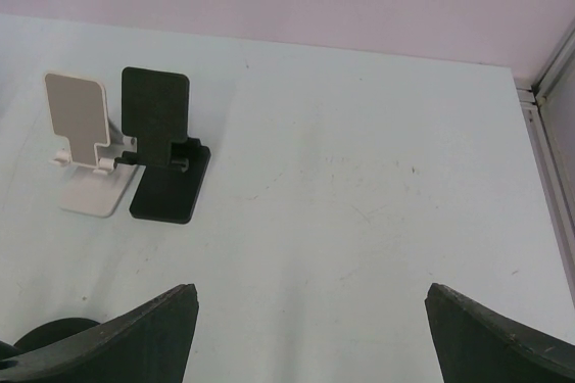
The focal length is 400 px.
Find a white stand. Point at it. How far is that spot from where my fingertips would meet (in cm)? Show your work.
Where the fingertips would meet: at (310, 293), depth ≈ 14.9 cm
White stand: at (95, 189), depth ≈ 45.9 cm
Ahead = object depth - fingertip depth = 45.9 - 14.9 = 31.0 cm
Right of the fingertips ≈ -25.2 cm
Down from the fingertips ≈ -8.5 cm
Total distance = √(ahead² + right² + down²) = √(31.0² + (-25.2)² + (-8.5)²) = 40.8 cm
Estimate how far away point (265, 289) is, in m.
0.42
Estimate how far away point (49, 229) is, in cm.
43.6
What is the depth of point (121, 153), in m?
0.44
